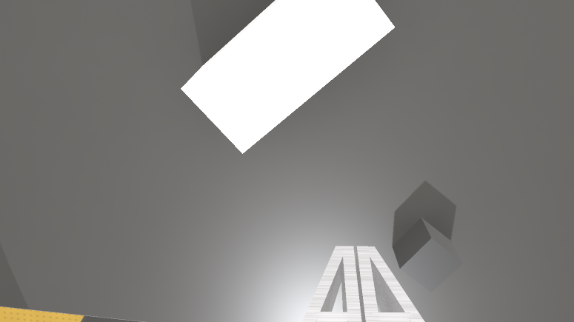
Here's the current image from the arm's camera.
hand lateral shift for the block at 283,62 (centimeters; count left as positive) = 2.2
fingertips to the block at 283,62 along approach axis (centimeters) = 9.5
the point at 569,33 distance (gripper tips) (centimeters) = 18.5
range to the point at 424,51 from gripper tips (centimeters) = 15.1
